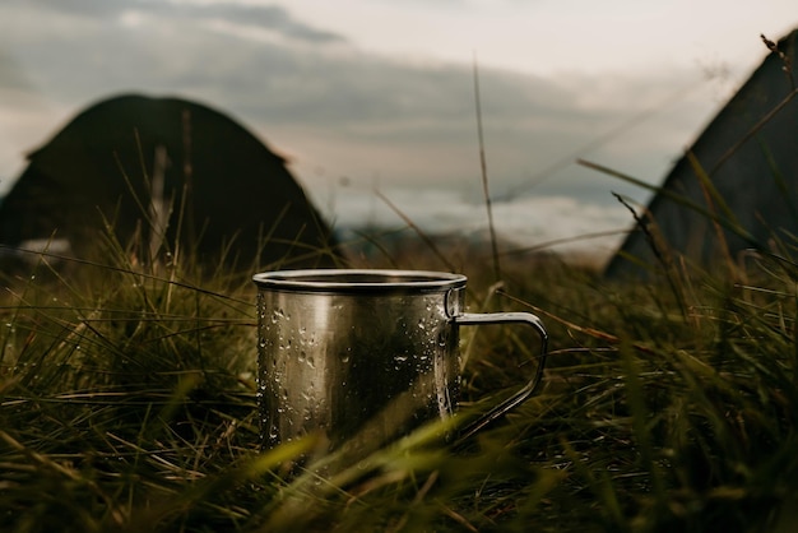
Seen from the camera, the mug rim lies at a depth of 54.0 cm.
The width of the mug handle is 3.9 cm.
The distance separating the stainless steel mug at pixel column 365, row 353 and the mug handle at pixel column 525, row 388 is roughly 6.8 cm.
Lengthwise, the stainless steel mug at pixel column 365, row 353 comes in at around 11.0 cm.
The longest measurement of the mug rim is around 9.0 cm.
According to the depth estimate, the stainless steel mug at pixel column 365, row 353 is 46.2 cm from the camera.
